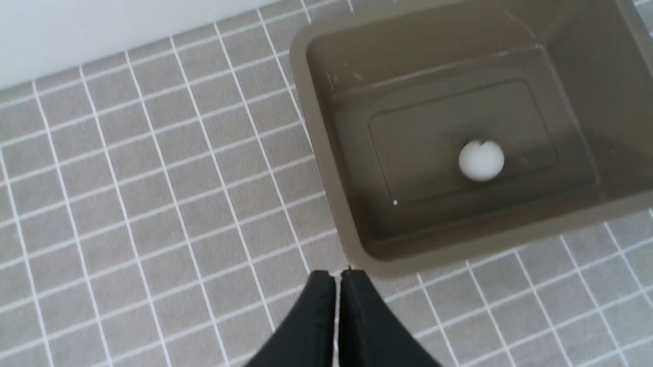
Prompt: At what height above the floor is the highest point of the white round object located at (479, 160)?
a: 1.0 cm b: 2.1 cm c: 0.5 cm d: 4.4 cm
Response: d

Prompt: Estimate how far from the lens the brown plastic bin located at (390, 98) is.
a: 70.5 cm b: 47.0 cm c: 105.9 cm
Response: b

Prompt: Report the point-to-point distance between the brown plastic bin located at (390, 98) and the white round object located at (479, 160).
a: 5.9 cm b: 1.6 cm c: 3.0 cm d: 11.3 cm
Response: d

